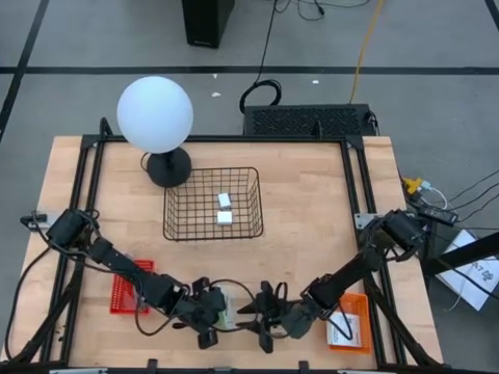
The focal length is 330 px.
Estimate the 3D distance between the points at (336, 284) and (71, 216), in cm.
59.6
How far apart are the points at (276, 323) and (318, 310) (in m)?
0.12
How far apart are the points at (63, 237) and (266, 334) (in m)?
0.51
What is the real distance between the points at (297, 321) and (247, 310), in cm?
18.1
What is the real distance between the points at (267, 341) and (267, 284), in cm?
15.7
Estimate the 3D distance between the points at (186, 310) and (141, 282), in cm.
11.7
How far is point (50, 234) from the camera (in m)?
0.67
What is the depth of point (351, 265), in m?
0.70
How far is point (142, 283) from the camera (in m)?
0.74
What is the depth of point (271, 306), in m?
0.79
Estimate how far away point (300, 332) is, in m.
0.72
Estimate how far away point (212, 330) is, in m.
0.83
